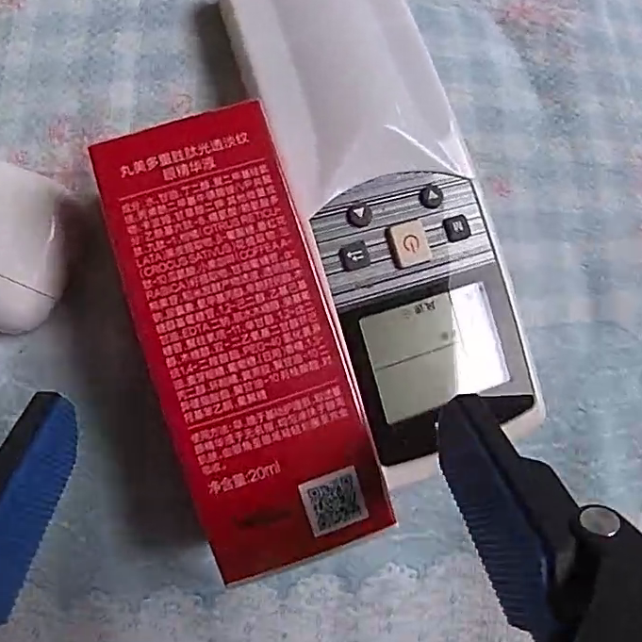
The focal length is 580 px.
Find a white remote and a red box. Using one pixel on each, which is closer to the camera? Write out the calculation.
White remote: pixel (333, 57), depth ≈ 15.7 cm
Red box: pixel (233, 312), depth ≈ 12.1 cm
Compare the depths: 12.1 < 15.7
Closer: red box
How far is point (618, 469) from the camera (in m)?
0.156
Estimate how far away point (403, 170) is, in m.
0.153
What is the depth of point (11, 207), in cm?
14.3
